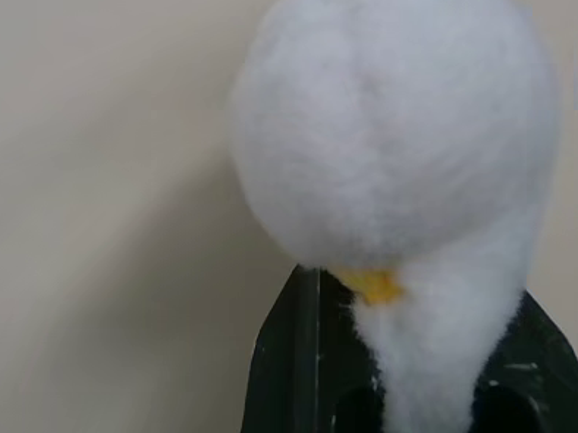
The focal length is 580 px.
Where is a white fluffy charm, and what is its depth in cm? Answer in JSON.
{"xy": [395, 106], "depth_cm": 5.9}
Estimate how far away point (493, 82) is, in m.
0.06
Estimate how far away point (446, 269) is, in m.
0.06
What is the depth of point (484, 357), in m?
0.06
